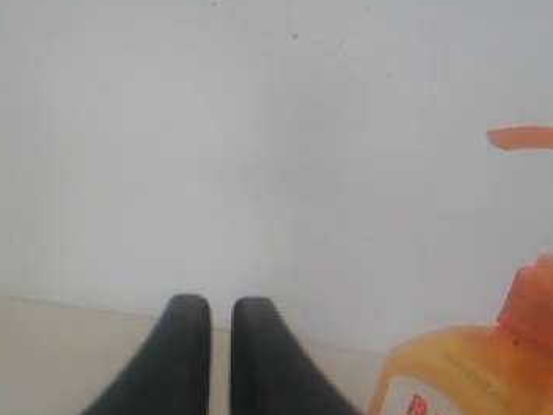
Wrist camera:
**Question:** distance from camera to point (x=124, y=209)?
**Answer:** 706 mm.

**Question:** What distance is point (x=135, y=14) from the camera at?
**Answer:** 643 mm.

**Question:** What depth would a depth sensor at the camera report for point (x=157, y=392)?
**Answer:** 85 mm.

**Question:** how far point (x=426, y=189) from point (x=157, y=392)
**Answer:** 658 mm.

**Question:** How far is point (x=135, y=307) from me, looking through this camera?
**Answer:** 744 mm.

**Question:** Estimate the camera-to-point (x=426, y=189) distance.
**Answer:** 724 mm.

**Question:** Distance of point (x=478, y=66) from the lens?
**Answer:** 685 mm.

